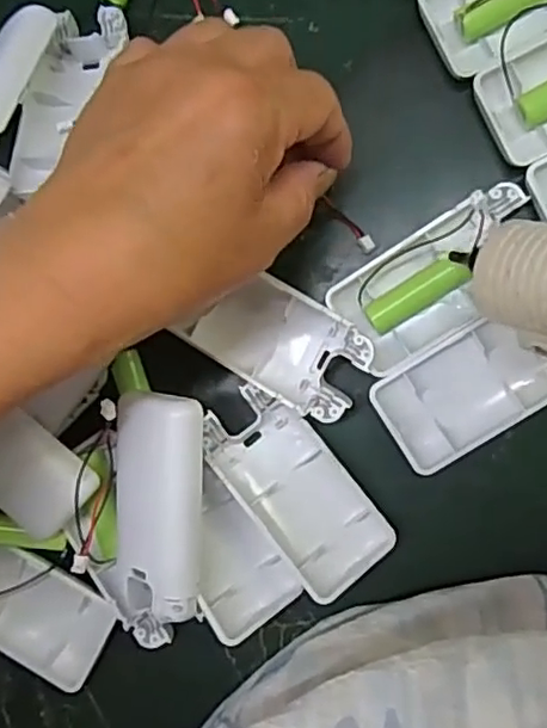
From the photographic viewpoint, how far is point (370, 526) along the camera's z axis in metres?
0.32

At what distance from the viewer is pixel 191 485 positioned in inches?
11.25

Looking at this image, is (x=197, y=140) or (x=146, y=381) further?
(x=146, y=381)

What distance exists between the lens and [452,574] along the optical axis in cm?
30.4

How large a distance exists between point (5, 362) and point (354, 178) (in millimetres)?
184

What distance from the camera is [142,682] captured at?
0.34 m

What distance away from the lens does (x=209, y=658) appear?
348 mm

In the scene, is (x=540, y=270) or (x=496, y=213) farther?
(x=496, y=213)

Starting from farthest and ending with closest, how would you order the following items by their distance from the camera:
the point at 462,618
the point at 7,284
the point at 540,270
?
1. the point at 462,618
2. the point at 540,270
3. the point at 7,284

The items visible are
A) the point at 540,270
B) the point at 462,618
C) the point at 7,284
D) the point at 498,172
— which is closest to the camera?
the point at 7,284

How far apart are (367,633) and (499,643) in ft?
0.24

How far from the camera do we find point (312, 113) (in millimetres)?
230

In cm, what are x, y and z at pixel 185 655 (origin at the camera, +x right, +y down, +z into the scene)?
(-4.3, 14.3, 34.8)

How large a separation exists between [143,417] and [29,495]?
0.07 m

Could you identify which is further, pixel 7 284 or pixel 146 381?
pixel 146 381

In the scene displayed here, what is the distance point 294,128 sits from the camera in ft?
0.73

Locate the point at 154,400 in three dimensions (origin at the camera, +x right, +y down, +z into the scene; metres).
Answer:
(-0.049, 0.015, 0.288)

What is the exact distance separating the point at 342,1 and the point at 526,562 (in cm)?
26.1

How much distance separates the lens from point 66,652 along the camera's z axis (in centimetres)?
33.7

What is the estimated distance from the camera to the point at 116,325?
20.7 cm

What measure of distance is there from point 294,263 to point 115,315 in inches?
5.22

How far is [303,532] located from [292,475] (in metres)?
0.03

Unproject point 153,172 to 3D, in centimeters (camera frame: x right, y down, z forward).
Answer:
(-3.5, -5.6, 20.3)
